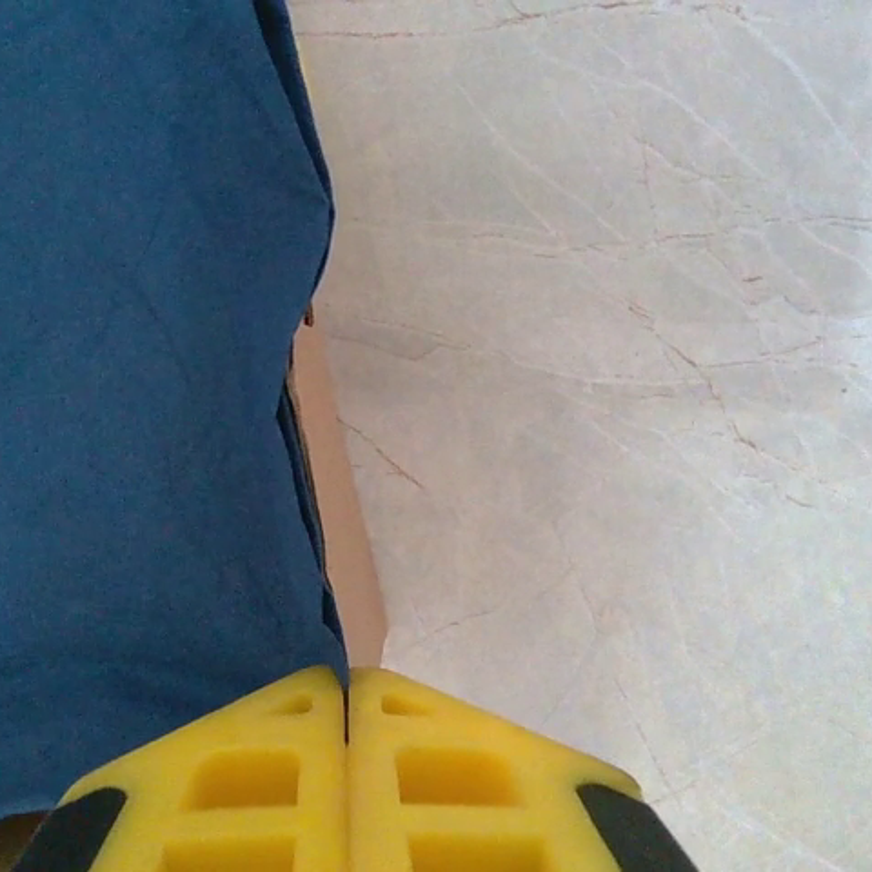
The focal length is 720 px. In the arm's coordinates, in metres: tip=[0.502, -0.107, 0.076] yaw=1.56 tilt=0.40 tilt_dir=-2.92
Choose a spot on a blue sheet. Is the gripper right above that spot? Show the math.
Blue sheet: at (49, 213)
Going straight down, the gripper lands at: (367, 600)
Error right in the picture ≈ -0.061 m
Error up in the picture ≈ 0.075 m
Picture right, in the arm's axes = (cos(yaw), sin(yaw)) = (cos(1.56), sin(1.56)) = (0.011, 1.000)
Picture up, in the arm's axes = (-sin(yaw), cos(yaw)) = (-1.000, 0.011)
Move = error right · picture right + error up · picture up = -0.061 · (0.011, 1.000) + 0.075 · (-1.000, 0.011) = (-0.076, -0.060) m
New position = tip + move = (0.502, -0.107) + (-0.076, -0.060) = (0.426, -0.167) m
Length of the move = √((-0.076)² + (-0.060)²) = 0.097 m
Lined up (within 0.02 m)? 0.097 ≥ 0.02, so no
